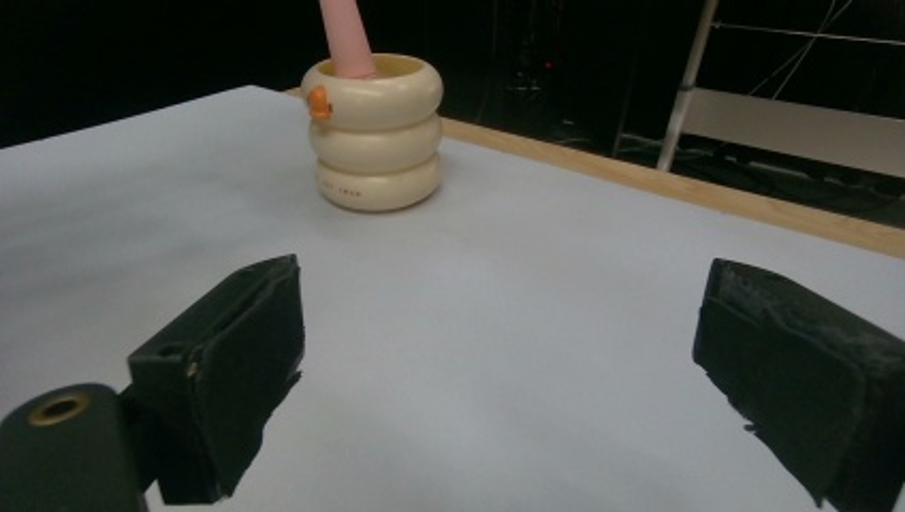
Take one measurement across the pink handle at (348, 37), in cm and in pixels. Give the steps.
Actual span: about 2.7 cm
Endpoints: (327, 43), (364, 34)
Span in the image = sqrt((364 - 327)^2 + (43 - 34)^2) = 38 px
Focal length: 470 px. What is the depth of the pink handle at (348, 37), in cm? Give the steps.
Depth = focal length * actual span / span in the image = 470 * 2.7 / 38 = 33.4 cm
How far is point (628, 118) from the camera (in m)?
1.686
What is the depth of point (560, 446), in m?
0.199
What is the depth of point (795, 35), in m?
1.414
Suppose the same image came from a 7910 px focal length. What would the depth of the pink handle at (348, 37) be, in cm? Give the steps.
Depth = focal length * actual span / span in the image = 7910 * 2.7 / 38 = 562.0 cm
